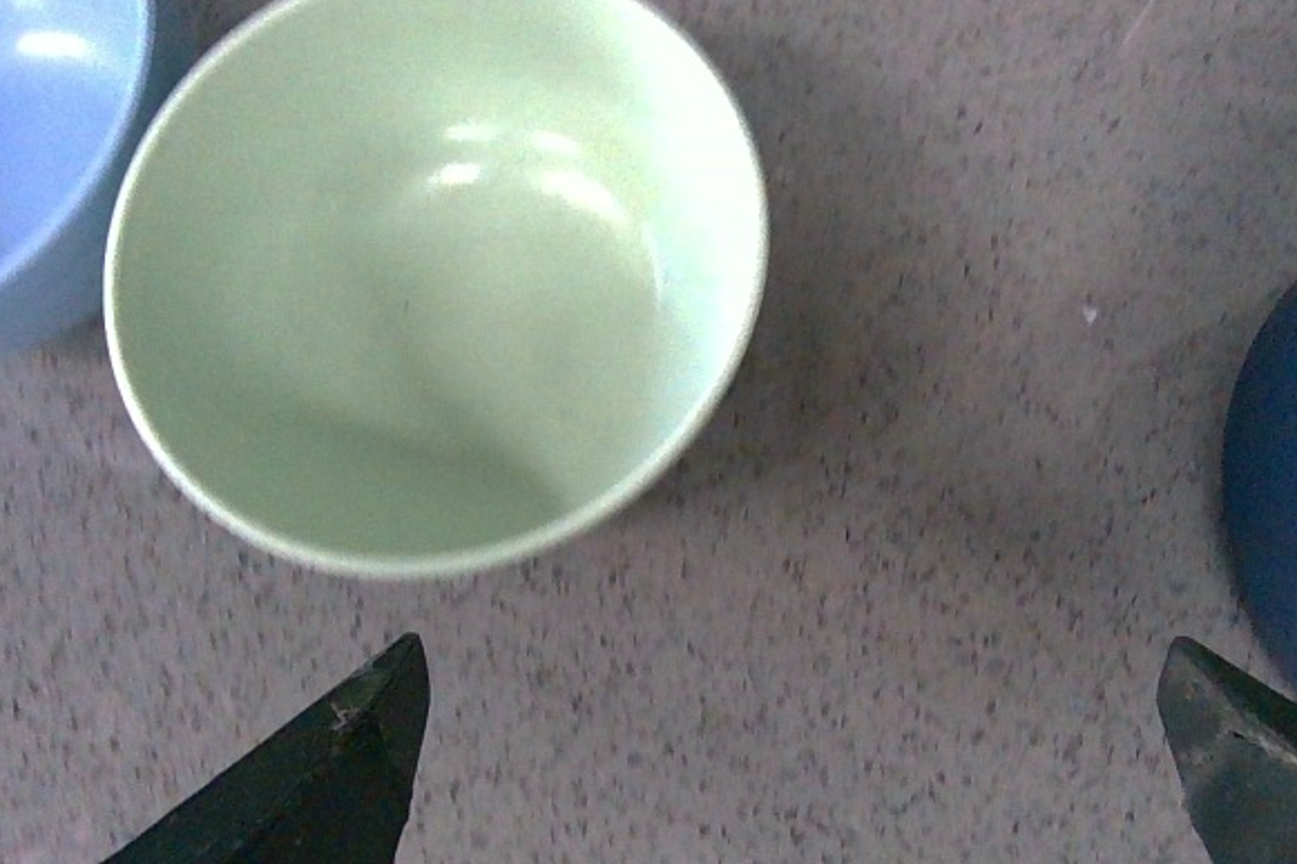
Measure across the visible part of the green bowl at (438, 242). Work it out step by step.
Real span ≈ 13.3 cm
Edges: (108, 263), (764, 263)
Apparent span = 764 − 108 = 656 px
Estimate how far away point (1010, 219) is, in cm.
23.1
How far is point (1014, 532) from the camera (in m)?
0.214
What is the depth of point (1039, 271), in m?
0.228
